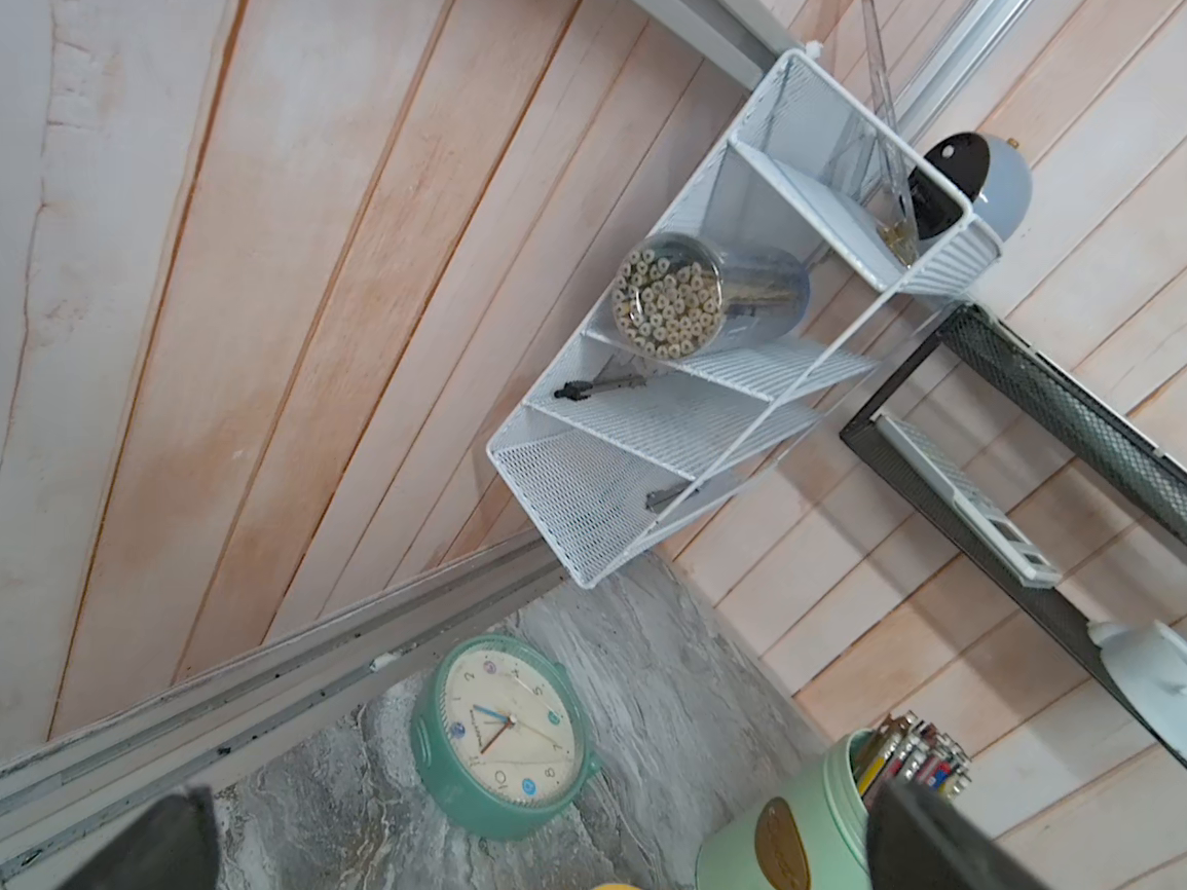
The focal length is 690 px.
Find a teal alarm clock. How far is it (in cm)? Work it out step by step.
Location: (501, 737)
Edge pixels: (430, 793), (568, 680)
Size in the image = sqrt((568 - 430)^2 + (793 - 680)^2) = 178 px
Actual size: about 12.7 cm
Depth = focal length * actual size / size in the image = 690 * 12.7 / 178 = 49.2 cm
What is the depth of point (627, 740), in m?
0.558
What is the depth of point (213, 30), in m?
0.207
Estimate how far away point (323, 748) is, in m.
0.429
